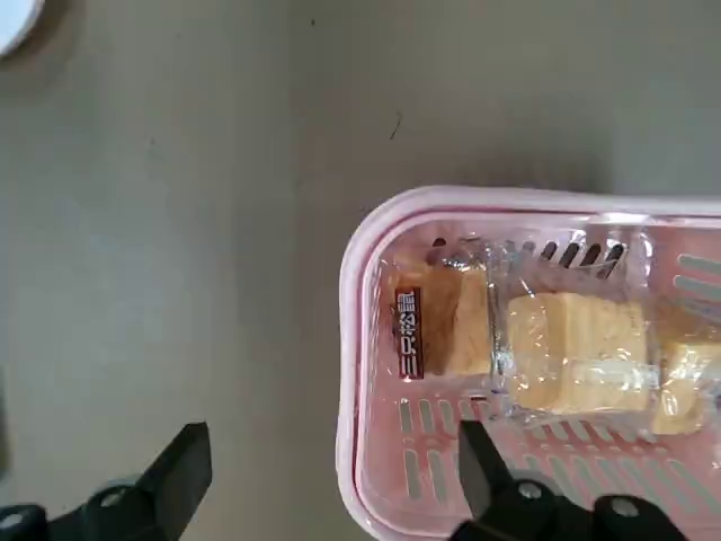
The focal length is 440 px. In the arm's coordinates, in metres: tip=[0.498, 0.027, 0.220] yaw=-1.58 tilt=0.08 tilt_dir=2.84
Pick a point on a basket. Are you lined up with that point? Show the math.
Basket: pixel (397, 444)
Going straight down, the gripper lands at: (346, 366)
Gap right in the image ≈ 0.030 m
Gap up in the image ≈ -0.116 m
Image right, in the arm's axes = (cos(yaw), sin(yaw)) = (cos(-1.58), sin(-1.58)) = (-0.009, -1.000)
Image up, in the arm's axes = (-sin(yaw), cos(yaw)) = (1.000, -0.009)
Move = gap right · image right + gap up · image up = 0.030 · (-0.009, -1.000) + (-0.116) · (1.000, -0.009) = (-0.116, -0.029) m
Target = tip + move = (0.498, 0.027) + (-0.116, -0.029) = (0.382, -0.002) m
Distance to move = √((-0.116)² + (-0.029)²) = 0.120 m
Lined up (within 0.02 m)? 0.120 ≥ 0.02, so no
